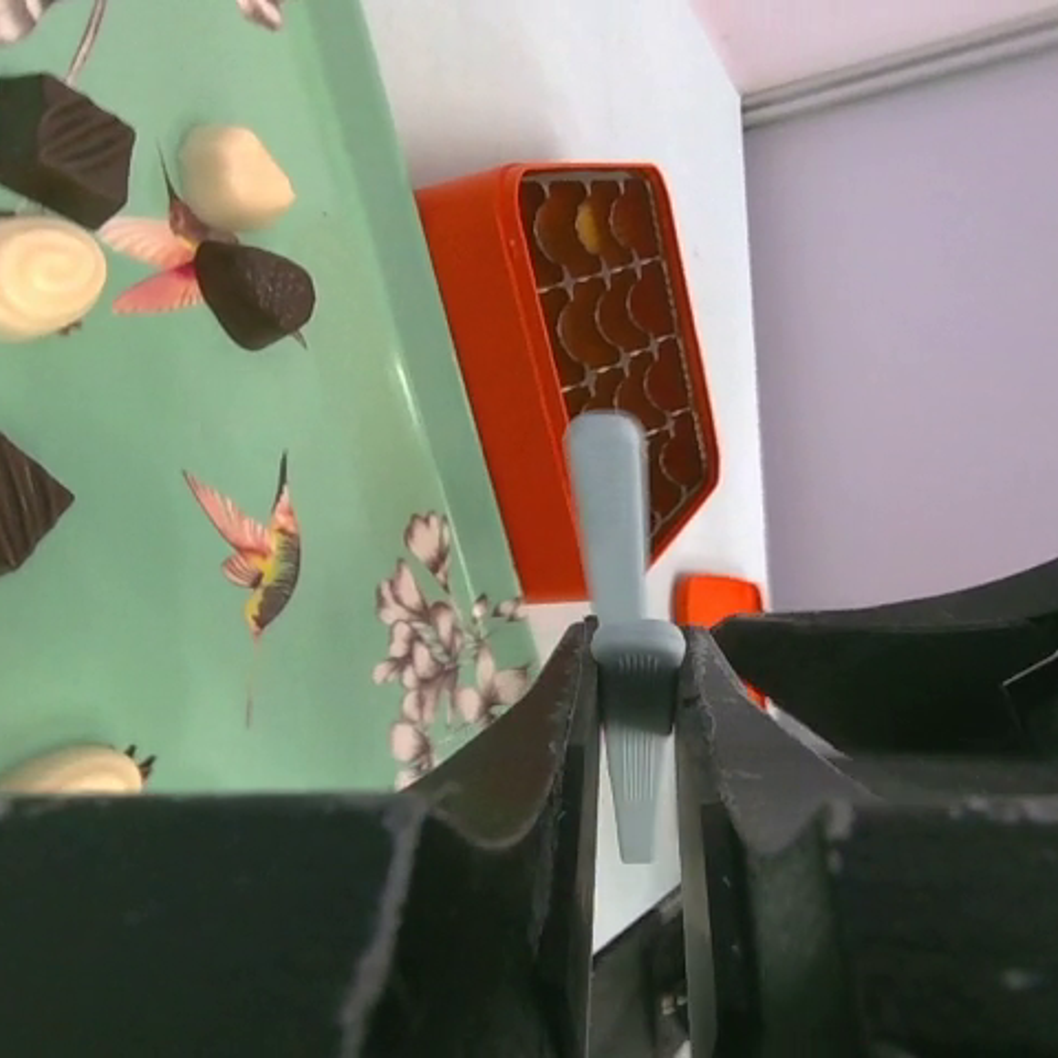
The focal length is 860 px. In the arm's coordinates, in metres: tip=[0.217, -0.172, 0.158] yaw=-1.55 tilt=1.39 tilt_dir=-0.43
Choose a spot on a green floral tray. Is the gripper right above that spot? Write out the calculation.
Green floral tray: at (120, 640)
Spot straight below the gripper: (77, 663)
Offset right in the picture ≈ 0.011 m
Offset up in the picture ≈ 0.007 m
Picture right, in the arm's axes = (cos(yaw), sin(yaw)) = (cos(-1.55), sin(-1.55)) = (0.021, -1.000)
Picture up, in the arm's axes = (-sin(yaw), cos(yaw)) = (1.000, 0.021)
Move = offset right × picture right + offset up × picture up = 0.011 × (0.021, -1.000) + 0.007 × (1.000, 0.021) = (0.007, -0.011) m
New position = tip + move = (0.217, -0.172) + (0.007, -0.011) = (0.224, -0.183) m
Length of the move = √(0.007² + (-0.011)²) = 0.013 m
Lined up (within 0.02 m)? 0.013 < 0.02, so yes
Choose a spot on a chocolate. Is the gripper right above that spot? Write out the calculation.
Chocolate: at (60, 153)
Spot straight below the gripper: (77, 663)
Offset right in the picture ≈ -0.030 m
Offset up in the picture ≈ 0.117 m
Picture right, in the arm's axes = (cos(yaw), sin(yaw)) = (cos(-1.55), sin(-1.55)) = (0.021, -1.000)
Picture up, in the arm's axes = (-sin(yaw), cos(yaw)) = (1.000, 0.021)
Move = offset right × picture right + offset up × picture up = -0.030 × (0.021, -1.000) + 0.117 × (1.000, 0.021) = (0.116, 0.032) m
New position = tip + move = (0.217, -0.172) + (0.116, 0.032) = (0.333, -0.140) m
Length of the move = √(0.116² + 0.032²) = 0.120 m
Lined up (within 0.02 m)? 0.120 ≥ 0.02, so no
